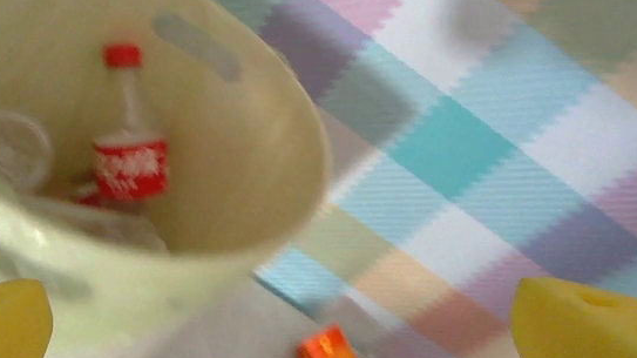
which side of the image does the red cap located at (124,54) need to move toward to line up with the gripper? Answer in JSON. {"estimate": "right"}
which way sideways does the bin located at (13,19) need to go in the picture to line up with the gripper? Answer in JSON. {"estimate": "right"}
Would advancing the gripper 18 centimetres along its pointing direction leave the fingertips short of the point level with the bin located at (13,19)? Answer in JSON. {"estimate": true}
